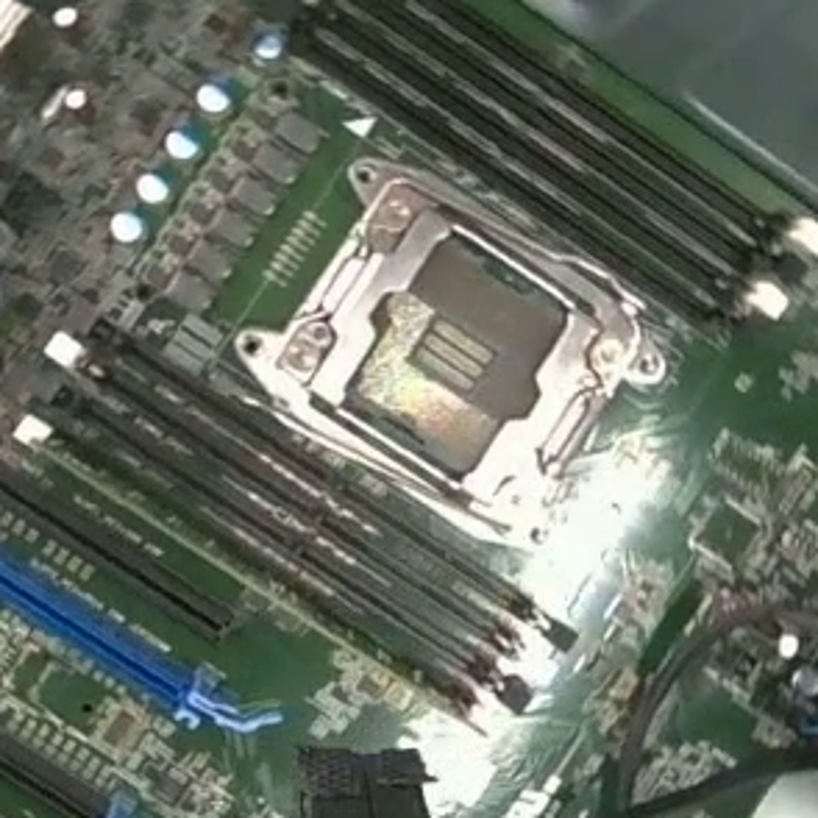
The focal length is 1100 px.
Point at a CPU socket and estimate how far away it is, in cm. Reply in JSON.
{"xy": [457, 354], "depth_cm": 30.1}
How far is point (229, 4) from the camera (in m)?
0.299
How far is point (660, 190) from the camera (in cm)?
30.1
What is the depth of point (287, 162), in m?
0.294
